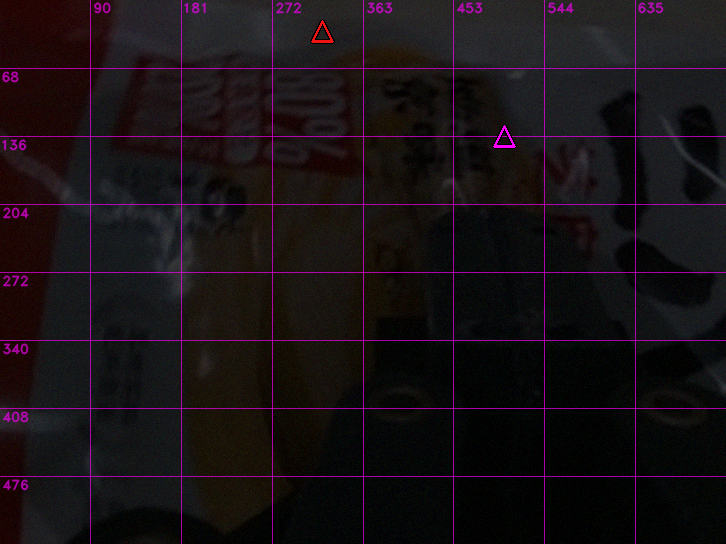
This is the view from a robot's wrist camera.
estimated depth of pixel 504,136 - 98 mm
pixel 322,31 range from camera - 129 mm
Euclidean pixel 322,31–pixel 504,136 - 45 mm
